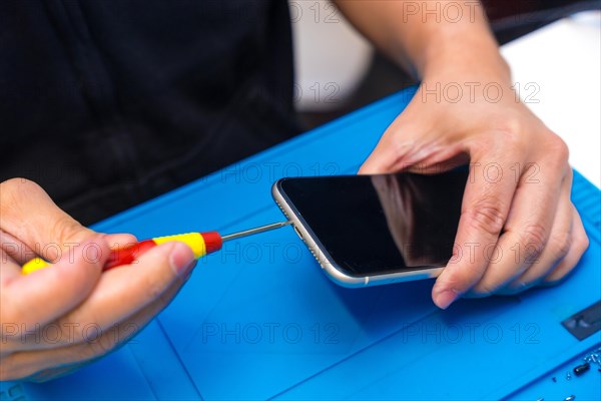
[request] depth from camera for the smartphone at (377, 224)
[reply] I'd estimate 48.5 centimetres.
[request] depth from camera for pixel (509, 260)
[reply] I'd estimate 48.4 centimetres.
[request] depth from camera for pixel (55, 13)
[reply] I'd estimate 52.9 centimetres.
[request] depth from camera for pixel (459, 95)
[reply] I'd estimate 55.3 centimetres.
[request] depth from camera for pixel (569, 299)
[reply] I'd estimate 51.2 centimetres.
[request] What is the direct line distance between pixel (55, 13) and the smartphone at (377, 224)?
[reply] Roughly 23.2 centimetres.
